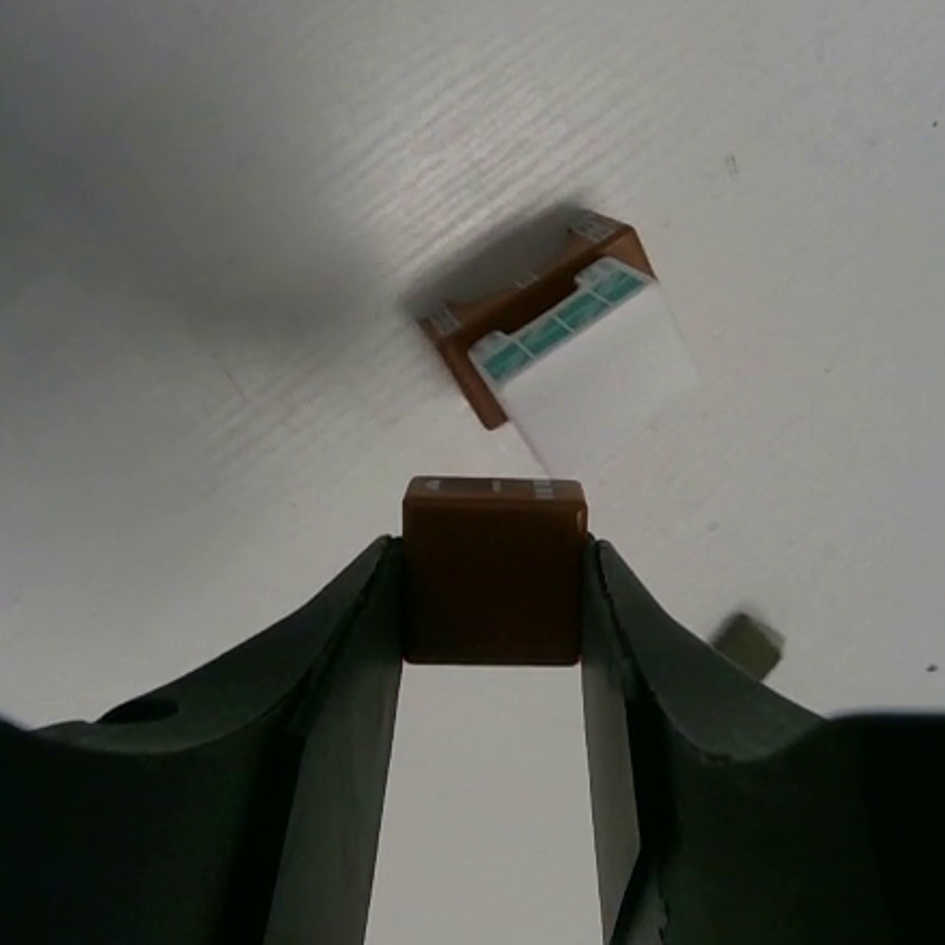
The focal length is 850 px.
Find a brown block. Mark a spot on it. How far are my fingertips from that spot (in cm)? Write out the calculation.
Where the fingertips would meet: pixel (494, 552), depth ~ 14.9 cm
Brown block: pixel (494, 543), depth ~ 13.6 cm
Forward = object depth - fingertip depth = 13.6 - 14.9 = -1.3 cm
Right of the fingertips ~ 0.0 cm
Down from the fingertips ~ -0.3 cm
Straight-line distance = sqrt(forward**2 + right**2 + down**2) = sqrt((-1.3)**2 + 0.0**2 + (-0.3)**2) = 1.3 cm
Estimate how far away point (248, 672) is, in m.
0.085
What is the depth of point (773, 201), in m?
0.256
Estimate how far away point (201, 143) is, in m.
0.204
